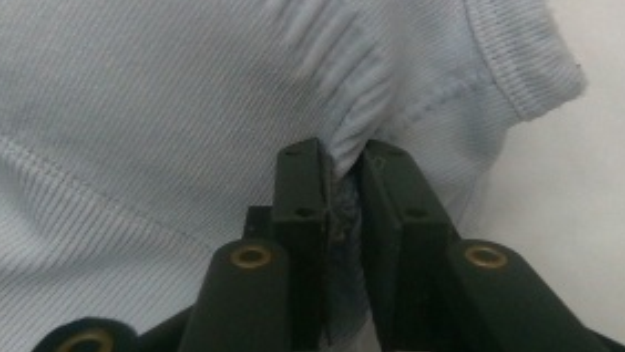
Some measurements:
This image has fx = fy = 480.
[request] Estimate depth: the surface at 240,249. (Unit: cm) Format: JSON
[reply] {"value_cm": 7.5}
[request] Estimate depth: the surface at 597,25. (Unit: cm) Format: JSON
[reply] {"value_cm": 17.8}
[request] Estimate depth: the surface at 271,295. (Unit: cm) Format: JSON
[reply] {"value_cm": 6.5}
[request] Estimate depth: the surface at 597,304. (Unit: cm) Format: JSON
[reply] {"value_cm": 13.5}
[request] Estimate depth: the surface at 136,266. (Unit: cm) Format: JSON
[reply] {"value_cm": 10.2}
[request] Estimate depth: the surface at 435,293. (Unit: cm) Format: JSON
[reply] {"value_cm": 7.7}
